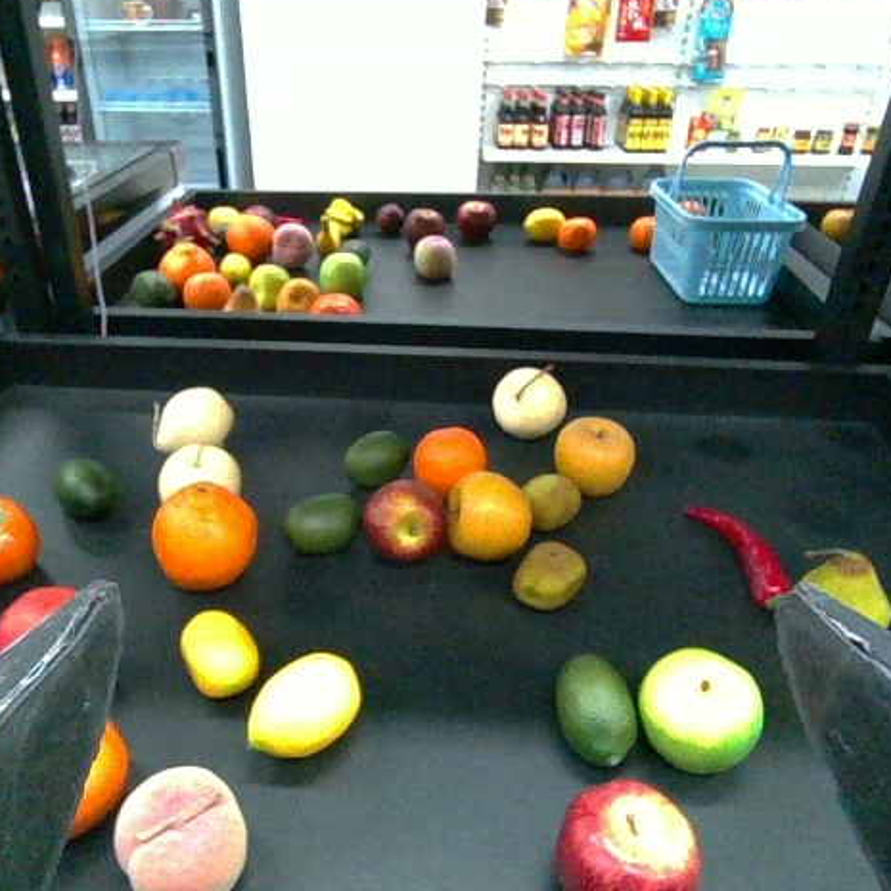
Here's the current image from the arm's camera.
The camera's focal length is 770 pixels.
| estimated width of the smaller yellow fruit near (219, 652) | 5.8 cm. |
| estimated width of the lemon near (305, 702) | 9.0 cm. |
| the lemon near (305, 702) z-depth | 55.4 cm. |
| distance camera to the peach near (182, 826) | 45.3 cm. |
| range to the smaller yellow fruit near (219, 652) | 60.3 cm. |
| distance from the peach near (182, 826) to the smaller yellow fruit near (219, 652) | 16.3 cm. |
